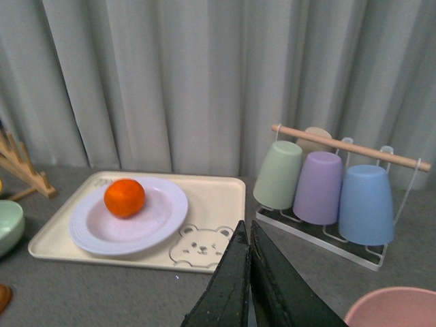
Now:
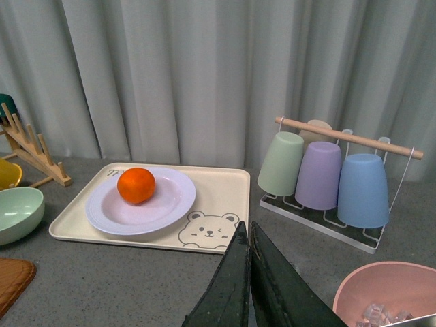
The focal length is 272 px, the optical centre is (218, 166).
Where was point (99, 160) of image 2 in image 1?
[86, 168]
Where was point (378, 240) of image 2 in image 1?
[381, 255]
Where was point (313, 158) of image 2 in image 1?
[312, 170]
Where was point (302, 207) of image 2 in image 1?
[300, 220]
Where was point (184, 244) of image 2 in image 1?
[175, 262]
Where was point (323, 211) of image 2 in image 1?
[323, 225]
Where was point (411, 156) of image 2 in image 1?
[418, 168]
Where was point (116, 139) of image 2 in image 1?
[104, 146]
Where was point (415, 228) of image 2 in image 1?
[419, 241]
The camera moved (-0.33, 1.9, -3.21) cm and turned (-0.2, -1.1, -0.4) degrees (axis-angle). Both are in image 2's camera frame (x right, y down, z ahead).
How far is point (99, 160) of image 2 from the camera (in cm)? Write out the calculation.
Match in image 1: (86, 168)
Lens distortion: small
Without the rotation = (86, 168) rotated by (0.2, 1.1, 0.4) degrees = (92, 166)
Parallax in x = 92 - 99 = -7 px, too small to triangulate
Estimated depth ≈ 76.0 cm
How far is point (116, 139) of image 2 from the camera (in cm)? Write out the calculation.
Match in image 1: (104, 146)
Lens distortion: small
Without the rotation = (104, 146) rotated by (0.2, 1.1, 0.4) degrees = (110, 144)
Parallax in x = 110 - 116 = -6 px, too small to triangulate
Estimated depth ≈ 72.5 cm
